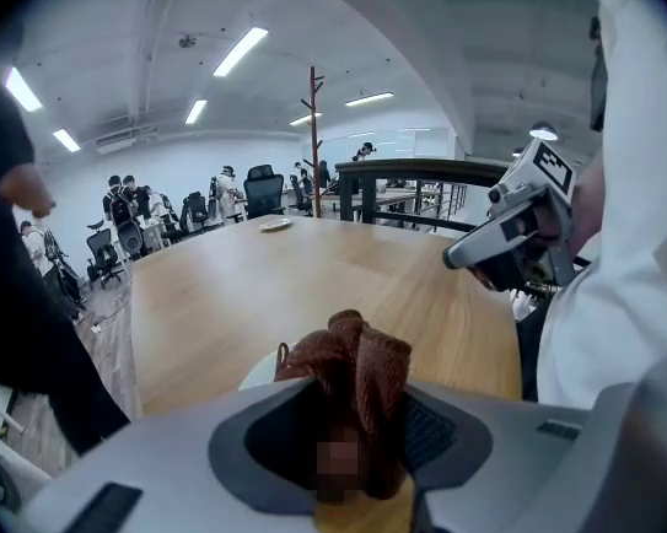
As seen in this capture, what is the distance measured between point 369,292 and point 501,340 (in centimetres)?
20.5

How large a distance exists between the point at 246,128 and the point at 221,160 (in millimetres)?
1175

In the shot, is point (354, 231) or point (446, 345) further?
point (354, 231)

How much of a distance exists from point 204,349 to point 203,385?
0.057 metres

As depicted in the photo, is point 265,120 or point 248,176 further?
point 265,120

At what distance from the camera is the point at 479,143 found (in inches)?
139.19

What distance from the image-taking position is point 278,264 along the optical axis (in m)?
0.427

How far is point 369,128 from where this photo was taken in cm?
464.1

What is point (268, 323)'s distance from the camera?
0.243m

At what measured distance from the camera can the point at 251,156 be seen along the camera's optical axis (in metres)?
4.885

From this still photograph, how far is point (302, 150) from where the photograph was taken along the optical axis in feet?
19.535

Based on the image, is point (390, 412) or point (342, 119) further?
point (342, 119)

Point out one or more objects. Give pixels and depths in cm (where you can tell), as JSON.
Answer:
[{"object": "wooden table", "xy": [261, 290], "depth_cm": 32.7}, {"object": "bunched brown cloth", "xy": [353, 355]}, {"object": "plate", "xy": [258, 369], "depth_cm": 16.4}]

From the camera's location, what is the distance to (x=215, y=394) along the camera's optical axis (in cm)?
14.6

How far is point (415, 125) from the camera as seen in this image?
159.86 inches

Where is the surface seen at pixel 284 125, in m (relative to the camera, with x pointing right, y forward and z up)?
(-1.601, 5.159, 4.488)

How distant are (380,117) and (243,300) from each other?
6053mm

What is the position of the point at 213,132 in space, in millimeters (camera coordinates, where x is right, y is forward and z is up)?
(-3212, 3960, 3608)
